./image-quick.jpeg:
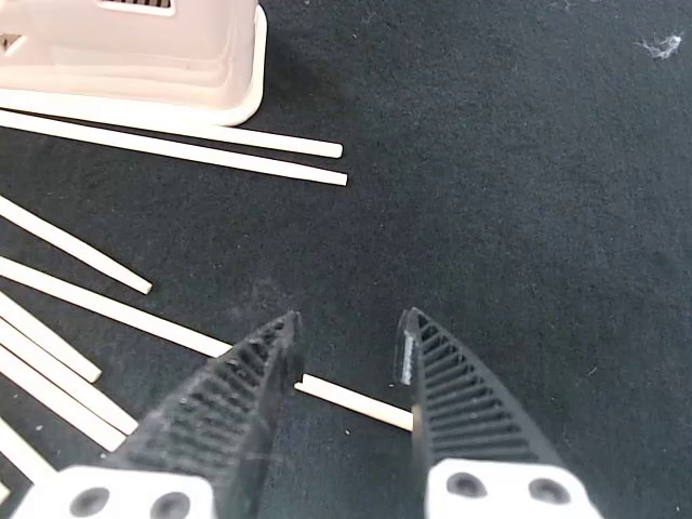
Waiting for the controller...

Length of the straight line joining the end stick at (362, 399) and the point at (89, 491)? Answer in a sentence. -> The Euclidean distance from the end stick at (362, 399) to the point at (89, 491) measures 12.1 centimeters.
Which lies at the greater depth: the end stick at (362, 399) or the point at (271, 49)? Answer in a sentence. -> Of the end stick at (362, 399) and the point at (271, 49), the one farther from the camera is the point at (271, 49).
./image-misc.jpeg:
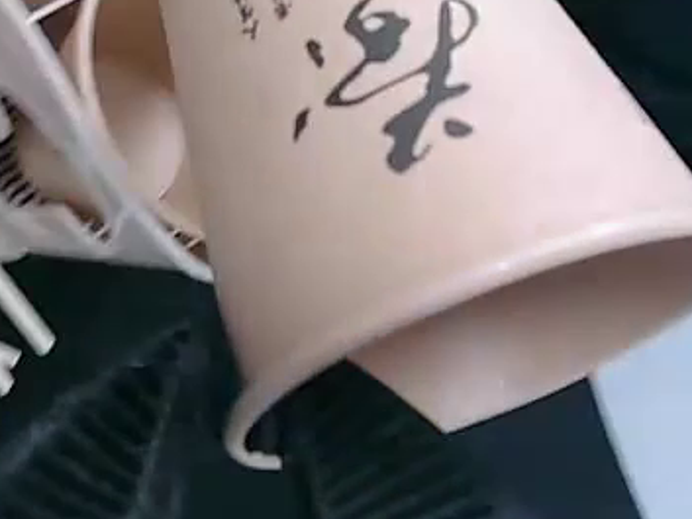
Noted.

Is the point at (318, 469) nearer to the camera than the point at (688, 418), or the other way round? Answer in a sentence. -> Between the point at (688, 418) and the point at (318, 469), the one that comes first in depth is the point at (318, 469).
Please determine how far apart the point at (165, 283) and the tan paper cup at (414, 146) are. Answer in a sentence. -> distance from the point at (165, 283) to the tan paper cup at (414, 146) is roughly 28.2 centimeters
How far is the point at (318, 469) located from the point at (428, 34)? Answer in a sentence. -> The distance from the point at (318, 469) to the point at (428, 34) is 5.5 centimeters.
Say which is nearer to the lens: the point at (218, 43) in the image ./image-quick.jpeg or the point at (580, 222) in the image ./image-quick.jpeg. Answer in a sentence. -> The nearer to the camera, of the point at (218, 43) in the image ./image-quick.jpeg and the point at (580, 222) in the image ./image-quick.jpeg, is the point at (218, 43) in the image ./image-quick.jpeg.
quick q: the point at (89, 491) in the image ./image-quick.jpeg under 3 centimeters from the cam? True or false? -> false
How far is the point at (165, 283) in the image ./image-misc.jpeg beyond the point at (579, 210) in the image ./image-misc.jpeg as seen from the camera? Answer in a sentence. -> Measured from the camera, the point at (165, 283) in the image ./image-misc.jpeg sits behind the point at (579, 210) in the image ./image-misc.jpeg by 27.5 centimeters.
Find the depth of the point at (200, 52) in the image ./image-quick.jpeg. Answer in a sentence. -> The point at (200, 52) in the image ./image-quick.jpeg has a depth from the camera of 16.8 centimeters.
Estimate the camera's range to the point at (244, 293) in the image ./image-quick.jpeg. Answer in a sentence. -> From the lens, the point at (244, 293) in the image ./image-quick.jpeg is about 18.8 centimeters away.
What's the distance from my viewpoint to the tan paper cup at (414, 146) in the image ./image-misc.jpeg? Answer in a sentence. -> Along the camera's viewing axis, the tan paper cup at (414, 146) in the image ./image-misc.jpeg is 10.6 centimeters out.
